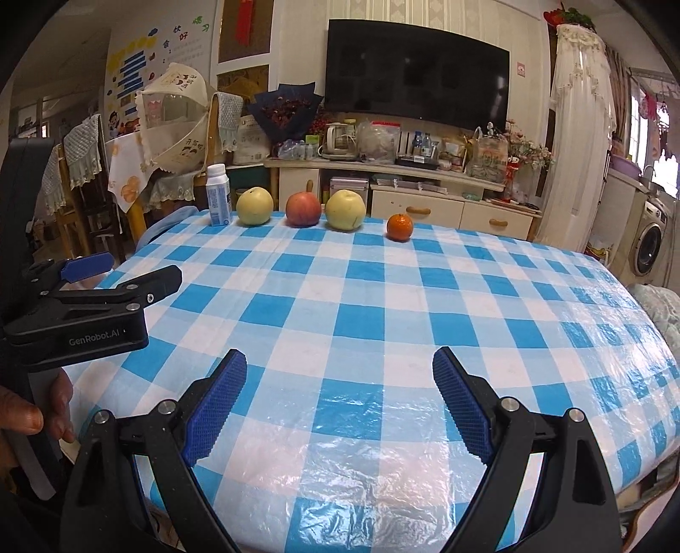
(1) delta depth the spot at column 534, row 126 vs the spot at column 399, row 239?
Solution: by 0.784 m
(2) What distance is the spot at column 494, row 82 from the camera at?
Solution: Looks like 1.124 m.
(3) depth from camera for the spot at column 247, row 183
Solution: Close to 1.539 m.
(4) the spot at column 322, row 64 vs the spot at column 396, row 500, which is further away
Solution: The spot at column 322, row 64 is more distant.
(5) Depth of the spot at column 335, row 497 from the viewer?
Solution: Roughly 0.135 m from the viewpoint.
